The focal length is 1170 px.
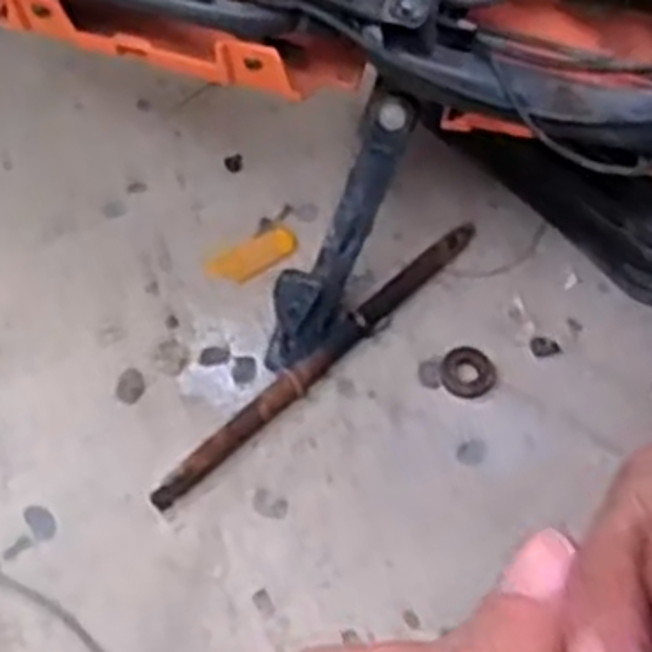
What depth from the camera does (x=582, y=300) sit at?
0.804m

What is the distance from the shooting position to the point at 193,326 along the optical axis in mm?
777

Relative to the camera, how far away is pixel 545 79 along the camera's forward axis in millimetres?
611

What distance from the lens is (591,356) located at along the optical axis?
2.552 feet

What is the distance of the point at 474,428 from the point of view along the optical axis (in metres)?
0.749

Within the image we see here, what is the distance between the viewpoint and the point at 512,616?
0.191 metres

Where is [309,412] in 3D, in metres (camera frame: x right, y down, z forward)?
(-0.011, 0.055, 0.752)

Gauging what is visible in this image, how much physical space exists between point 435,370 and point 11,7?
35.2cm

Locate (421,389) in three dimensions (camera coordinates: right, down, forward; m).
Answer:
(0.062, 0.041, 0.762)

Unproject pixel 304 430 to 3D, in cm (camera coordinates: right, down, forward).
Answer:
(-1.4, 6.5, 74.6)

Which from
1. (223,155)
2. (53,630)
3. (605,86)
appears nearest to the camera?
(605,86)

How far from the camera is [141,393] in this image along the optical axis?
749 mm

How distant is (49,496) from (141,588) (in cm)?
8.0

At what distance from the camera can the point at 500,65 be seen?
0.616 meters

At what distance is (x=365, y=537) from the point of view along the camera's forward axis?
2.351 ft

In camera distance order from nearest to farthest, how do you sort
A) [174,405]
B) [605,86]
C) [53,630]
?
[605,86], [53,630], [174,405]

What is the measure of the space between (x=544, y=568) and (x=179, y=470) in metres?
0.531

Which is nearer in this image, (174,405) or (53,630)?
(53,630)

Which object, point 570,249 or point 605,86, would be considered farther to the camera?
point 570,249

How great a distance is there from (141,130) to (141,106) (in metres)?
0.023

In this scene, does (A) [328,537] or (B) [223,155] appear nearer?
(A) [328,537]

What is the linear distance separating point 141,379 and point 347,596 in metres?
0.188

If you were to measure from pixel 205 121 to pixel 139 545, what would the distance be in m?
0.320
